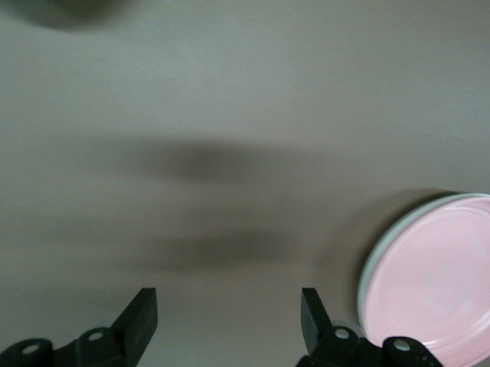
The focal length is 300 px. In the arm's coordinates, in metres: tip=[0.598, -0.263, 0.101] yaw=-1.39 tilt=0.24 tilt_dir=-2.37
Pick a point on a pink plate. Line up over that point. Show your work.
Pink plate: pixel (436, 279)
Spot straight below the gripper: (219, 222)
Gap right in the picture ~ 0.224 m
Gap up in the picture ~ -0.080 m
Picture right, in the arm's axes = (cos(yaw), sin(yaw)) = (cos(-1.39), sin(-1.39)) = (0.180, -0.984)
Picture up, in the arm's axes = (-sin(yaw), cos(yaw)) = (0.984, 0.180)
Move = gap right * picture right + gap up * picture up = 0.224 * (0.180, -0.984) + (-0.080) * (0.984, 0.180) = (-0.038, -0.235) m
New position = tip + move = (0.598, -0.263) + (-0.038, -0.235) = (0.560, -0.498) m
Distance to move = sqrt((-0.038)**2 + (-0.235)**2) = 0.238 m
Lined up before the move (within 0.02 m)? 0.238 >= 0.02, so no
